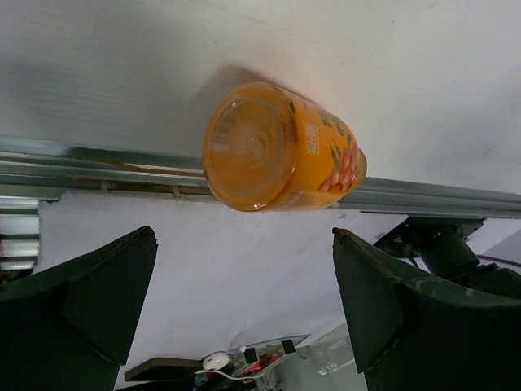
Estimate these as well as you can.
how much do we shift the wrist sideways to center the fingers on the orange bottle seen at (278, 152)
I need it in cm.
Estimate: 1.6 cm right.
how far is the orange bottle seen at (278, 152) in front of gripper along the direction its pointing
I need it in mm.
About 24 mm.
